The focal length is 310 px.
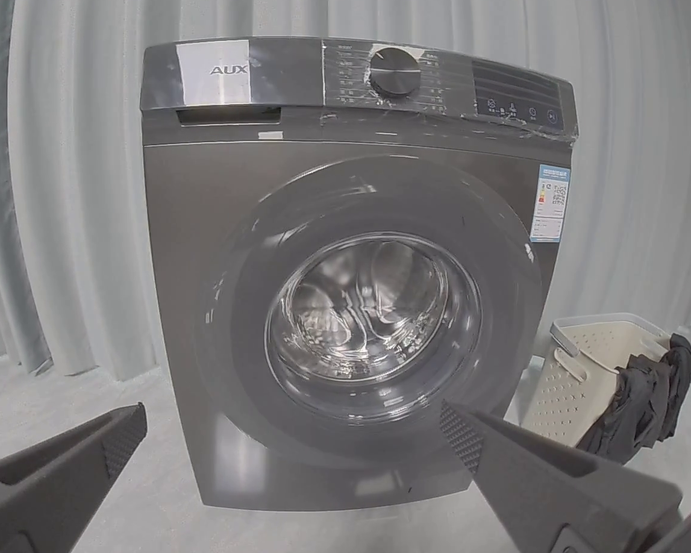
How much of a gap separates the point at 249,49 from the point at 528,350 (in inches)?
21.61

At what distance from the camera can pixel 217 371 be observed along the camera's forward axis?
38.6cm

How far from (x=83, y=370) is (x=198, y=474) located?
2.350 feet

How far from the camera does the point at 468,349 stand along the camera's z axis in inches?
18.43

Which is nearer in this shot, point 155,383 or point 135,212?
point 135,212

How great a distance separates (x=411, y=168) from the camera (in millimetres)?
331

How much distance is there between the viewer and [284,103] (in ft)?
1.01

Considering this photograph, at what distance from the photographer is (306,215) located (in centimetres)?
33.6

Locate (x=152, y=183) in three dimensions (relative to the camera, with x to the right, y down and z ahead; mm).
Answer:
(-228, -111, 320)

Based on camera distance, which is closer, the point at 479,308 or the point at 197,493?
the point at 479,308

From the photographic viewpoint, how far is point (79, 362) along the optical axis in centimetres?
82.5

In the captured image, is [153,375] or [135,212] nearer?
[135,212]

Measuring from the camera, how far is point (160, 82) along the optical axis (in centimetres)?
27.4

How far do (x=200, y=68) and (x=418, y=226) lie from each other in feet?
1.02

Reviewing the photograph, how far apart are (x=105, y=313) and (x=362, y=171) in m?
0.88

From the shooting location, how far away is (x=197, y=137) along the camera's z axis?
31.1 centimetres

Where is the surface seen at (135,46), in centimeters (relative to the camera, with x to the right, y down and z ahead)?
(-49.2, -56.4, 53.3)
